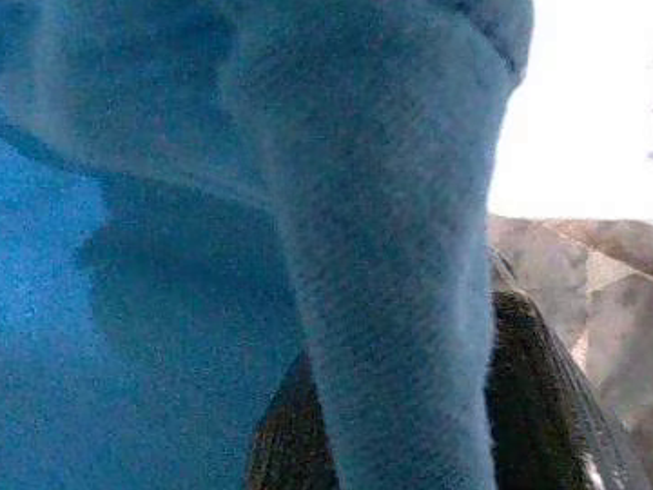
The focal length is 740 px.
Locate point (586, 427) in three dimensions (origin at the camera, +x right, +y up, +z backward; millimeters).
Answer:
(23, -16, -63)

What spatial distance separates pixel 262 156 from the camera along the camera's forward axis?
0.063m

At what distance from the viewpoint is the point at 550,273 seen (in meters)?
0.988

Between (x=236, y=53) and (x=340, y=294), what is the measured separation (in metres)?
0.022

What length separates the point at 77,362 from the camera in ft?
0.396

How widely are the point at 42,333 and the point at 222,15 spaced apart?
0.276 feet

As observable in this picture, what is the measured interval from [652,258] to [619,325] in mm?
122

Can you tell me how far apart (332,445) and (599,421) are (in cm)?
2.6

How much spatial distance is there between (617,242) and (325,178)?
3.554 feet

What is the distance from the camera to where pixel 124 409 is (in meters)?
0.111

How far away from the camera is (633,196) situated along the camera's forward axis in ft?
2.213

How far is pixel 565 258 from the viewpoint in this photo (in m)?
1.001

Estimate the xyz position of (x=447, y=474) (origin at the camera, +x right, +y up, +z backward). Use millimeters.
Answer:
(9, -18, -55)

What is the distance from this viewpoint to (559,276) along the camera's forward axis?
99.7cm

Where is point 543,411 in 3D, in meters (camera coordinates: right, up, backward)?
(0.019, -0.014, -0.063)

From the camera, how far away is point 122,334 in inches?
4.64

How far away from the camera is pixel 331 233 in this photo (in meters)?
0.057
